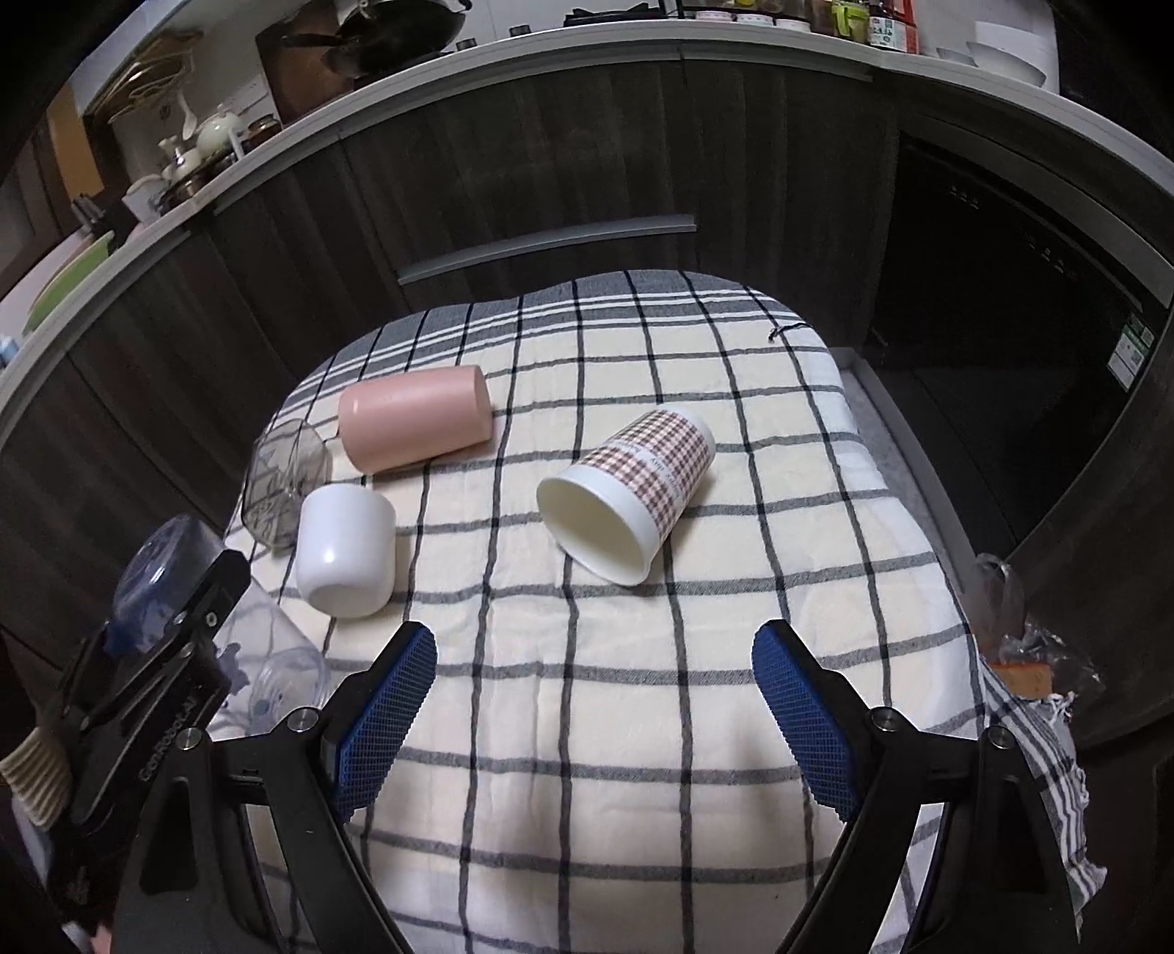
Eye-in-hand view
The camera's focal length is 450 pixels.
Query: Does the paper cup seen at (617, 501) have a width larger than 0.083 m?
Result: No.
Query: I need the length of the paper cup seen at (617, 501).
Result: 0.103 m.
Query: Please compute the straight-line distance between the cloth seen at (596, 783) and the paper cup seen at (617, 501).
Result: 0.137 m.
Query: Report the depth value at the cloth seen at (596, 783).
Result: 0.188 m.
